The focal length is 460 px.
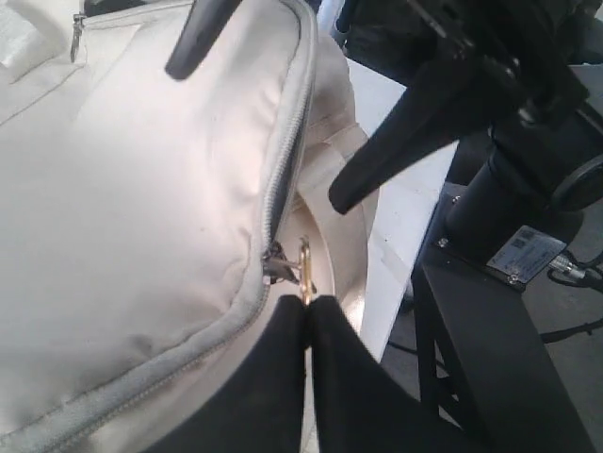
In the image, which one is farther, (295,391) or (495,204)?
(495,204)

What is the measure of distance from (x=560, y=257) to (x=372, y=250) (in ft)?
0.558

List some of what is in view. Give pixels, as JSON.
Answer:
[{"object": "slider", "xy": [274, 267]}]

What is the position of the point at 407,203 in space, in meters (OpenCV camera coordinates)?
(0.113, -0.002, 0.487)

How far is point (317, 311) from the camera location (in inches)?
4.06

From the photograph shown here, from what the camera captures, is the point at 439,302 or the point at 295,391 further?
the point at 439,302

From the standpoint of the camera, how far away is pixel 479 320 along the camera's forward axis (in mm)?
412

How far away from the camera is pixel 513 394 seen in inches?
15.38

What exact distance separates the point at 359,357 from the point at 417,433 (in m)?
0.023

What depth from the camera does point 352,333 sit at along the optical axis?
0.094 metres

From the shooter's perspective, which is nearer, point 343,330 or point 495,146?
point 343,330

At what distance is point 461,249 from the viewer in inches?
17.18

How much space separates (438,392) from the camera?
433 mm

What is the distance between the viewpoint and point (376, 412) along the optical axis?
0.068m

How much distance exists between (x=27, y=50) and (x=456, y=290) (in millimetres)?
400

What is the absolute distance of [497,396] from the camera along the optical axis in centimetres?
39.1

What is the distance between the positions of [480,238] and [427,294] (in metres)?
0.070

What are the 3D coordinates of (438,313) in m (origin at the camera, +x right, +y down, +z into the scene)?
(0.123, 0.096, 0.415)
